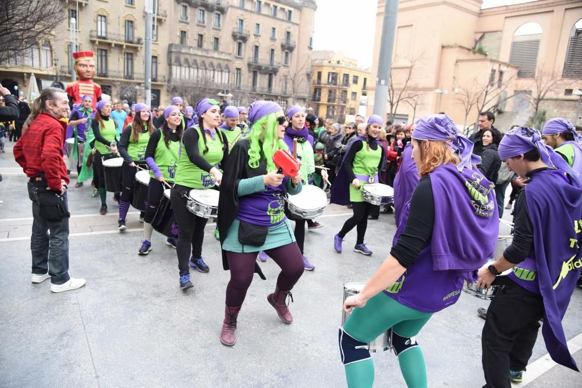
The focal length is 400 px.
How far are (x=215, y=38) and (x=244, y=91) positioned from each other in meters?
7.29

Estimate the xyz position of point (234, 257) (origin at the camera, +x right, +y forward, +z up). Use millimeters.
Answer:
(-446, 3182, -499)

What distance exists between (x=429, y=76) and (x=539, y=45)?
29.9ft

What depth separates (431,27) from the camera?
36812 mm

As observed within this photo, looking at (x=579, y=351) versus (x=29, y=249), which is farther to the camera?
(x=29, y=249)

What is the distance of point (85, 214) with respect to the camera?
6.75 metres

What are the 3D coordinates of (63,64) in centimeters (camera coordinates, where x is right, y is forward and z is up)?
(-2235, 3972, 1273)

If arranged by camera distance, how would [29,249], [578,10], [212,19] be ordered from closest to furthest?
[29,249]
[578,10]
[212,19]

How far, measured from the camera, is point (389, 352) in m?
3.34

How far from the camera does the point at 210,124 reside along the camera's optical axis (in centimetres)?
425

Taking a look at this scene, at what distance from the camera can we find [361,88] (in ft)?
233

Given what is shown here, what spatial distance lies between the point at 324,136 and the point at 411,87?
3059 cm

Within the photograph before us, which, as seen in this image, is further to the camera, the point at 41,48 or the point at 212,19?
the point at 212,19

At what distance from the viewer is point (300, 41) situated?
5919cm

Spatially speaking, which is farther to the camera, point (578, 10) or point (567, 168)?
point (578, 10)

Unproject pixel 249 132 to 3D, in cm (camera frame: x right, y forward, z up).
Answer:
(-33, 318, 48)

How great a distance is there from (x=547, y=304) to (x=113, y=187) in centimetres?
609

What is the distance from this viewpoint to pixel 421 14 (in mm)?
37656

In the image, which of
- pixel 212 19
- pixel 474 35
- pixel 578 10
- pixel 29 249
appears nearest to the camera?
pixel 29 249

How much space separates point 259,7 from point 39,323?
2253 inches

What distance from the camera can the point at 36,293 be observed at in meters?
3.90

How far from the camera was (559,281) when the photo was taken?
243 cm

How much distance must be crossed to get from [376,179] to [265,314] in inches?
104
